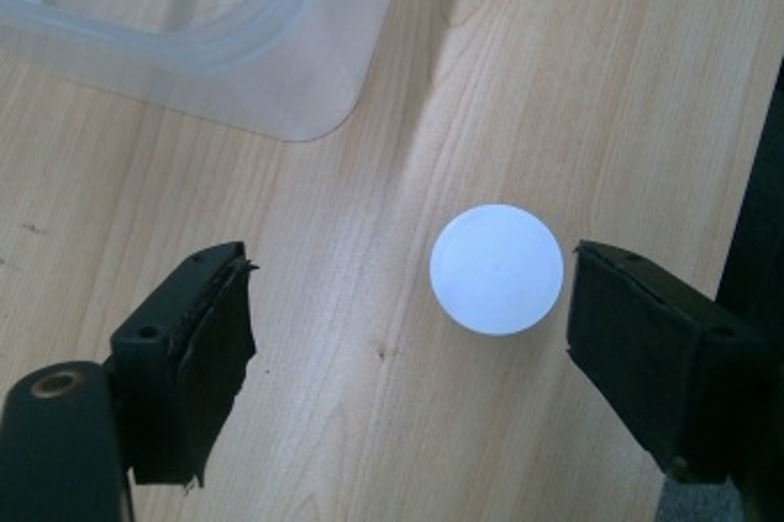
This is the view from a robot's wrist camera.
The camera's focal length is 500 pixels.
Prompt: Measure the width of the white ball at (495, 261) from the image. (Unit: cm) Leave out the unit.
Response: 3.9

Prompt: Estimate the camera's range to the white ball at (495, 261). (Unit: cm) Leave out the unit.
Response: 15.2

